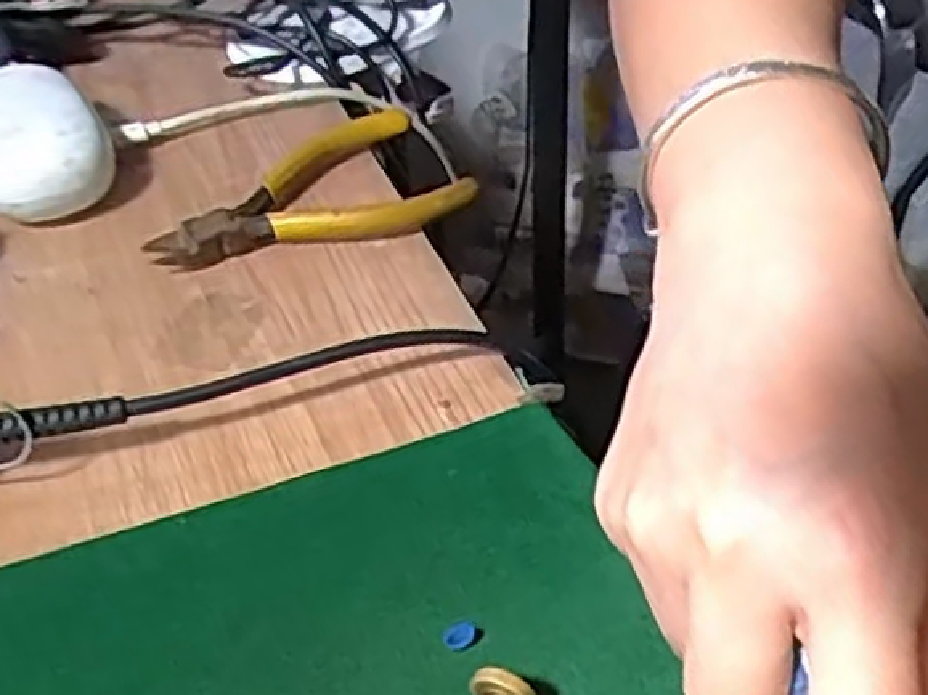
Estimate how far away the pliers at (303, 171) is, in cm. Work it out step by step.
Edges: (143, 248), (477, 188)
Real span across the view ≈ 13.5 cm
Span in the image = sqrt((477 - 143)^2 + (248 - 188)^2) = 339 px
Focal length ≈ 1030 px
Depth = focal length * real span / span in the image = 1030 * 13.5 / 339 = 41.0 cm
